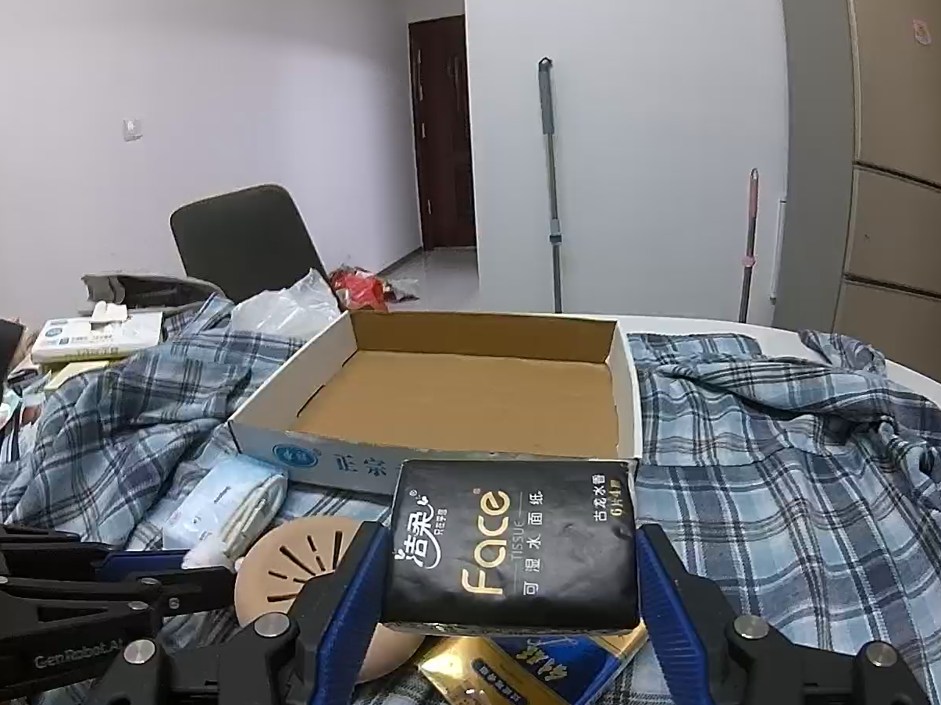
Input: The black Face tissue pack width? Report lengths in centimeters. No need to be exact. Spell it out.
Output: Six centimetres.
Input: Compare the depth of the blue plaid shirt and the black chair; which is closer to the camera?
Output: The blue plaid shirt.
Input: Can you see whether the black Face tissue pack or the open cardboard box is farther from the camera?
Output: The open cardboard box.
